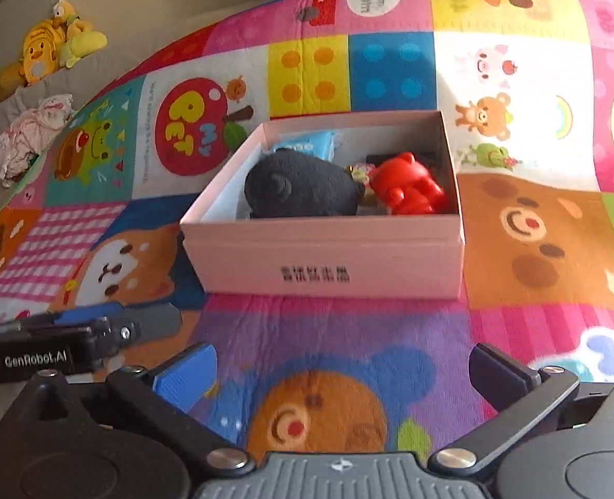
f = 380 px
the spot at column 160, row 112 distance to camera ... 47.7cm
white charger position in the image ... not in the image
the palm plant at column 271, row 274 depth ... no palm plant visible
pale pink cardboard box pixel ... column 331, row 260
